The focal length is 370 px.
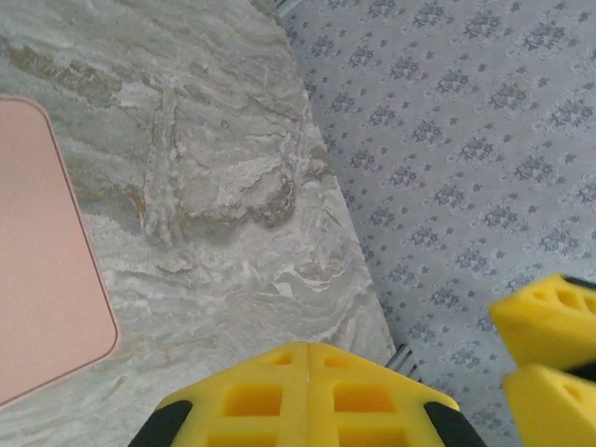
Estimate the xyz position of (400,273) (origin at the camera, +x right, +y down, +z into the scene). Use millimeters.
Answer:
(195, 95, 708)

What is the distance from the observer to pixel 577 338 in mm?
154

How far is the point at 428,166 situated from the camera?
25.28 inches

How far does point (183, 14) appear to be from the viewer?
497 millimetres

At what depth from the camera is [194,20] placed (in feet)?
1.673

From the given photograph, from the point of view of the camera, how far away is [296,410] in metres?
0.061

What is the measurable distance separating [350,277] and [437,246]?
171mm

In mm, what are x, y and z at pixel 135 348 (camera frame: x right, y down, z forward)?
(-147, 113, 335)

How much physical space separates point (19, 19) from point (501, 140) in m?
0.618

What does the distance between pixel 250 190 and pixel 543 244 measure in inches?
17.79

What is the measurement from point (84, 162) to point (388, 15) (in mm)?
549

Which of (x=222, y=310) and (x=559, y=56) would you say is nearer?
(x=222, y=310)

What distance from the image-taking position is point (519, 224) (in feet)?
1.891

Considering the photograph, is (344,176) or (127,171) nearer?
(127,171)

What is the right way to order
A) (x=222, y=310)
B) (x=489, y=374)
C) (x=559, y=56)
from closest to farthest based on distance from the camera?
1. (x=222, y=310)
2. (x=559, y=56)
3. (x=489, y=374)

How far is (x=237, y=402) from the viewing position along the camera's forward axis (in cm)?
7.1

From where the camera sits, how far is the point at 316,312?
0.539 m

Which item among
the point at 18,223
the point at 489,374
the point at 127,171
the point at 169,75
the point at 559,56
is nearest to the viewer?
the point at 18,223

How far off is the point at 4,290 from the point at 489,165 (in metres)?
0.618

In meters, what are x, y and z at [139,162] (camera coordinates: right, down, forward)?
(-0.165, -0.064, 0.389)

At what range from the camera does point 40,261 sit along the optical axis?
0.223 meters

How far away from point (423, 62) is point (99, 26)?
481 mm
